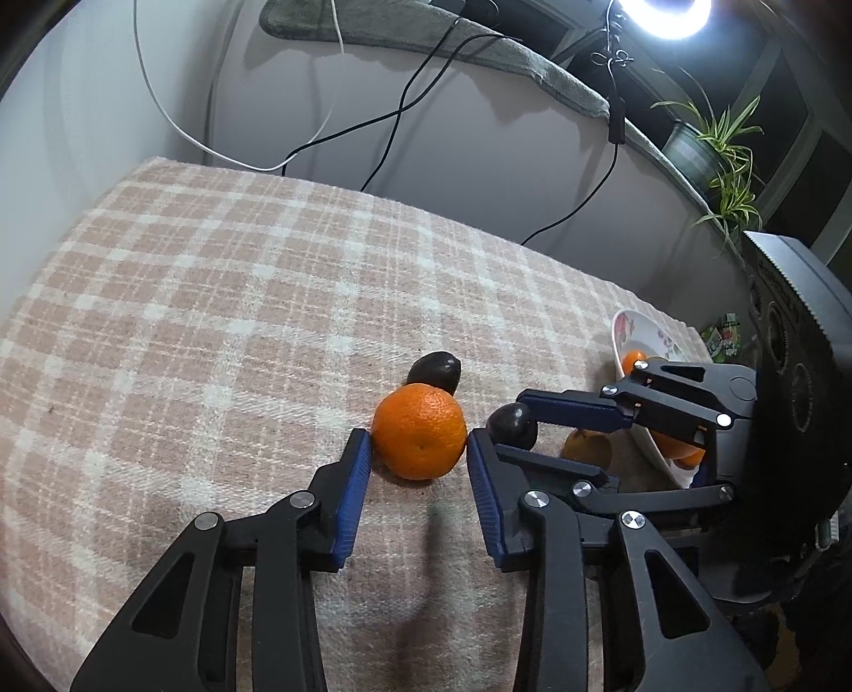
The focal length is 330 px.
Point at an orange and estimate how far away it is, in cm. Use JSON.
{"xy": [418, 428], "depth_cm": 11.0}
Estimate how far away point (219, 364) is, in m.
0.12
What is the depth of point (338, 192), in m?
0.23
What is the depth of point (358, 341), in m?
0.16
